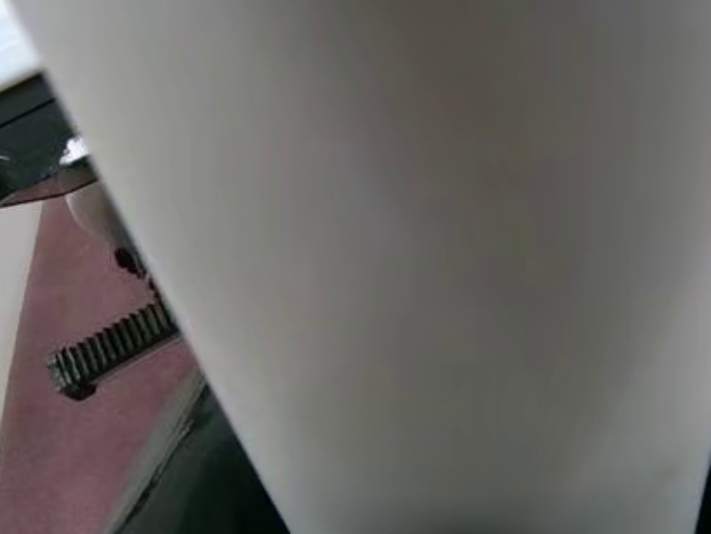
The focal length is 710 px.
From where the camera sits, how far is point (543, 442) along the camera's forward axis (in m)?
0.066

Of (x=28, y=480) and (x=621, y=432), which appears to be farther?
(x=28, y=480)

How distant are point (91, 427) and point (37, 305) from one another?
0.253 ft

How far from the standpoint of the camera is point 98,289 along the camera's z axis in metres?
0.320

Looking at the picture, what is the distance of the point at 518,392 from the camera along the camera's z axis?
0.062m

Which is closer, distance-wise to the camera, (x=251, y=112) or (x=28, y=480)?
(x=251, y=112)

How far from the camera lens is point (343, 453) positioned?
6.9 cm

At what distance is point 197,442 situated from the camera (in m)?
0.076

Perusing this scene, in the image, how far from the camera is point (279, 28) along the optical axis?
1.76 inches

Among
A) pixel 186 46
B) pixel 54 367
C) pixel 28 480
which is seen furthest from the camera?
pixel 28 480

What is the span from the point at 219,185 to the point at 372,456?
0.031 metres

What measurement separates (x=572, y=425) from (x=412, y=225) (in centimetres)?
2.7

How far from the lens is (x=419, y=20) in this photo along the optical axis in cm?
4.3

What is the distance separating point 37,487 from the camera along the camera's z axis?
256mm

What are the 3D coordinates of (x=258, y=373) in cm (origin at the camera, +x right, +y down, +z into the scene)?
(-0.9, 0.9, 6.5)

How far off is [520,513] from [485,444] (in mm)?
11

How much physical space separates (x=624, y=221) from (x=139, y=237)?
0.135 ft

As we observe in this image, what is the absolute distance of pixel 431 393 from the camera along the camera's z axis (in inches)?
2.44

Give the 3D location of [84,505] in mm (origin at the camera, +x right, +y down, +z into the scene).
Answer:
(-90, 78, 248)

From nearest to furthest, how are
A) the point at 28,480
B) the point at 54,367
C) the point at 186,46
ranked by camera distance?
the point at 186,46 < the point at 54,367 < the point at 28,480

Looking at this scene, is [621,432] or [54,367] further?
[54,367]

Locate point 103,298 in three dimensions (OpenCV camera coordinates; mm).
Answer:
(-109, 12, 316)
